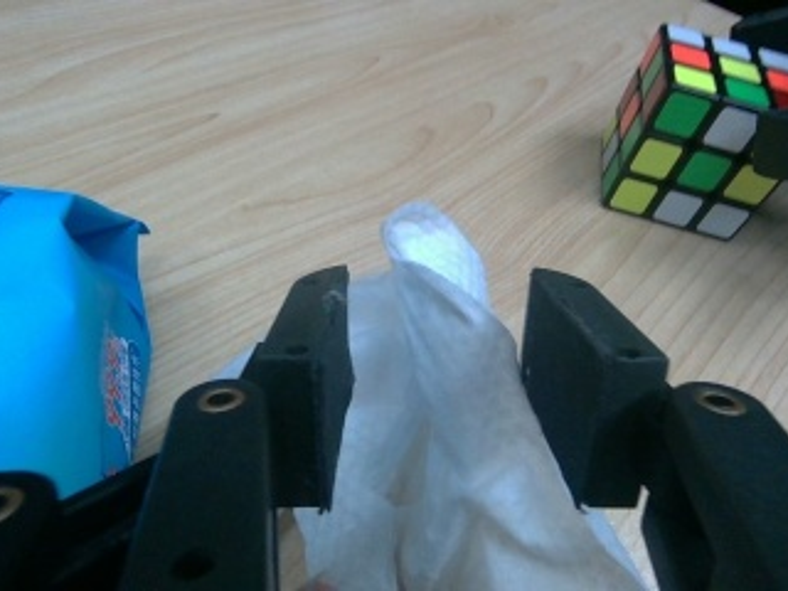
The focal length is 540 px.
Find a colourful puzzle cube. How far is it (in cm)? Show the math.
Location: (680, 178)
Edge pixels: (678, 224), (728, 41)
Span in the image = sqrt((728 - 678)**2 + (224 - 41)**2) = 190 px
Actual span ~ 7.2 cm
Distance = focal length * actual span / span in the image = 540 * 7.2 / 190 = 20.5 cm
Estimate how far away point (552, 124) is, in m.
0.262
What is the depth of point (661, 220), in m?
0.222
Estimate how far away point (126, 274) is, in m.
0.148
